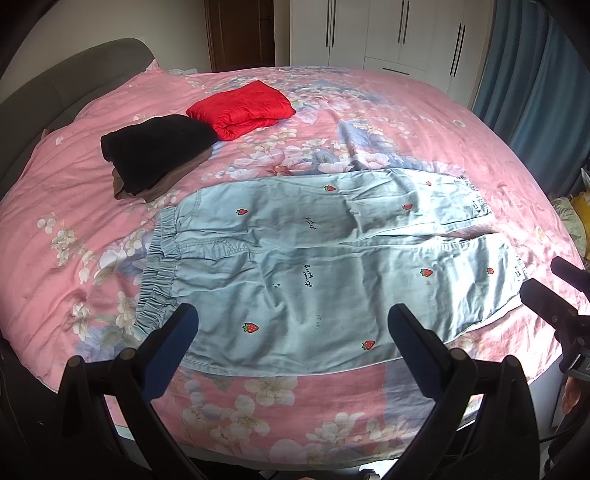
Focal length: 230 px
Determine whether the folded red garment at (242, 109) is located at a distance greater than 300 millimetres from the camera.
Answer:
Yes
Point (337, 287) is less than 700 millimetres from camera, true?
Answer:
Yes
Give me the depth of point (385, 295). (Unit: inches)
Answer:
11.3 inches
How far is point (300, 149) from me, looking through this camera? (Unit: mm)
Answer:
496 millimetres
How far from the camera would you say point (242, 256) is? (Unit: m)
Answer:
0.319 metres
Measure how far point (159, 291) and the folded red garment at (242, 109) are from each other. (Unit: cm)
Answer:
45.4 centimetres
